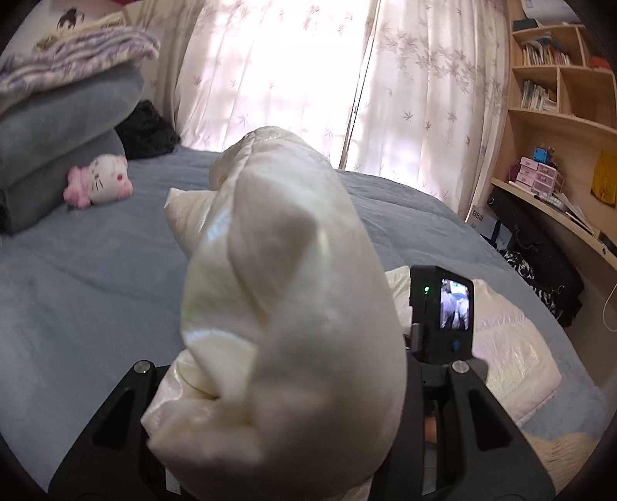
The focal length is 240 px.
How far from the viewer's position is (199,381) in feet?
0.206

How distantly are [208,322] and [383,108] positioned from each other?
1588 millimetres

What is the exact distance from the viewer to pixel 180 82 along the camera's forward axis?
1.209 meters

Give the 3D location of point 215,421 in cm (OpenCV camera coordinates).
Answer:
(-2.5, 4.8, 5.2)

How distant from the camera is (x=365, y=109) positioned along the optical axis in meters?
1.279

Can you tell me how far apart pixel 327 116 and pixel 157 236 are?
53.00 inches

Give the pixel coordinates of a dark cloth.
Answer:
(149,131)

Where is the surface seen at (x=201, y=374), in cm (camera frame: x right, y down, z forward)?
(-3.3, 3.9, 6.4)

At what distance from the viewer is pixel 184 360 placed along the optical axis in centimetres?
6.7

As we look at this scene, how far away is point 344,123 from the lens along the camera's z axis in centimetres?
135.1

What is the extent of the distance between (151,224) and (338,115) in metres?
1.336

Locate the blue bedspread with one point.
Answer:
(77, 293)

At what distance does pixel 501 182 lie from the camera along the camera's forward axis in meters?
1.095

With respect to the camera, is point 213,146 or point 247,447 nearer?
point 247,447

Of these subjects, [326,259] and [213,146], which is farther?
[213,146]

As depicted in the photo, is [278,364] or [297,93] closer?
[278,364]

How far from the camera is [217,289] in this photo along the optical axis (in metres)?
0.069

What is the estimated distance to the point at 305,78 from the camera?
1.258 metres

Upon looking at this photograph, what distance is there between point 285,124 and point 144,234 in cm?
132.6
